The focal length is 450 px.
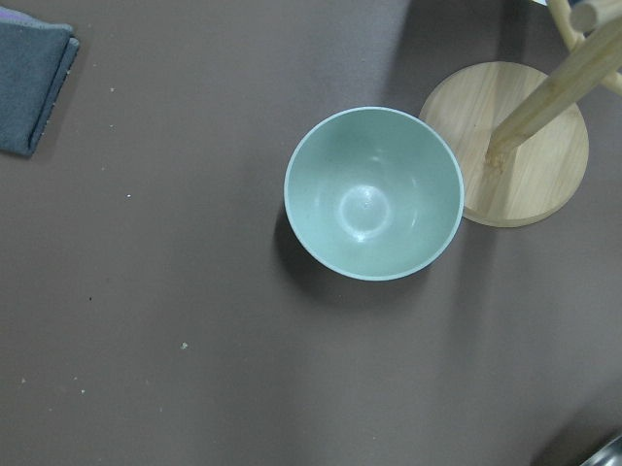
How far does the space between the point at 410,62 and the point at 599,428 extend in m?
0.347

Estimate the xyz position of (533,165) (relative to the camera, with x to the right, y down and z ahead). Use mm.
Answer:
(189, -57, 385)

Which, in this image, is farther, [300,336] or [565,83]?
[300,336]

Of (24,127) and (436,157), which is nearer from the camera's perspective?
(436,157)

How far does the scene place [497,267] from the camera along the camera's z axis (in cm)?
38.0

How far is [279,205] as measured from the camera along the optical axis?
1.277 ft

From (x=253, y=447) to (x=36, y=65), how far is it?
1.242 feet

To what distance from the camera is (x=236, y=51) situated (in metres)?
0.414

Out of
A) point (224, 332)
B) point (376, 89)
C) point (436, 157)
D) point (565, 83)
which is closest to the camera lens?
point (565, 83)

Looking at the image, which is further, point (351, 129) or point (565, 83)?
point (351, 129)

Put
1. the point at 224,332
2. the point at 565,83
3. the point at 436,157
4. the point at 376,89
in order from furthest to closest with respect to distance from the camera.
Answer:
1. the point at 376,89
2. the point at 224,332
3. the point at 436,157
4. the point at 565,83

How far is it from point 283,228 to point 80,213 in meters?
0.176

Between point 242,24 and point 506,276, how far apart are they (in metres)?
0.328

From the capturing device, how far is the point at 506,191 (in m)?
0.381

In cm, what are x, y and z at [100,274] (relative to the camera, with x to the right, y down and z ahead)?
(-17.8, 3.6, 37.8)

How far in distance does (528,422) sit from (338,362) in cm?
15.8

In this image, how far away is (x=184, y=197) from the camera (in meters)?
0.390

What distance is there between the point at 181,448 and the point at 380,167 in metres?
0.278

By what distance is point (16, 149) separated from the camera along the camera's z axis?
1.272ft

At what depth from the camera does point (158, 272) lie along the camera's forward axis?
0.379m

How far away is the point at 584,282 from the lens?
37.8 cm

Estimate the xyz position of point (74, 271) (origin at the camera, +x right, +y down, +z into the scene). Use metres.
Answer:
(-0.201, 0.034, 0.379)

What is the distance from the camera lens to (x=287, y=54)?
1.358 ft
